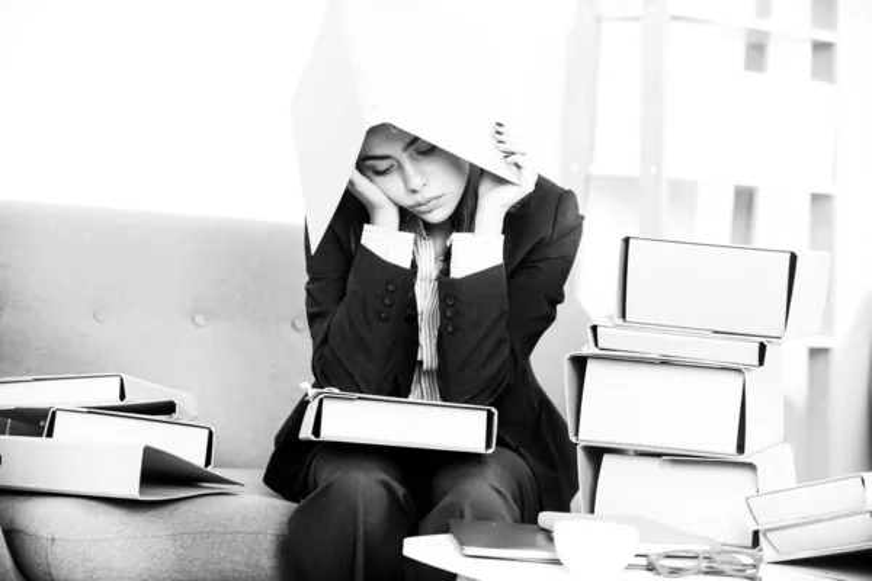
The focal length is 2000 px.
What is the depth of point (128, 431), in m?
3.357
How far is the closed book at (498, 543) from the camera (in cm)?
272.9
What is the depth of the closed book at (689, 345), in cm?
322.5
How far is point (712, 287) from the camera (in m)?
3.270
